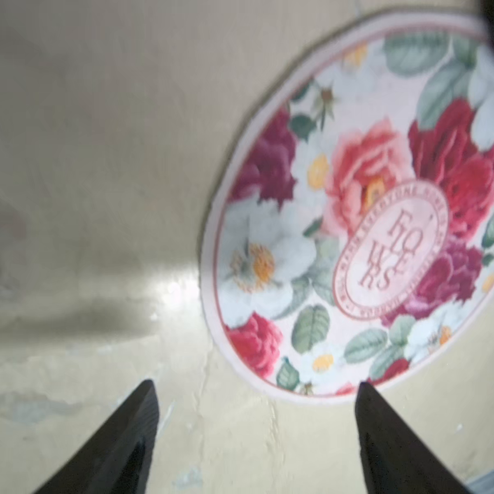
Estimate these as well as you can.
Specify the displacement of the fingertips to the round floral coaster at column 372, row 206, resolved along the gripper's left-right, up-down and forward-back axes. Answer in centimeters.
4.3 centimeters right, 4.8 centimeters up and 4.7 centimeters forward.
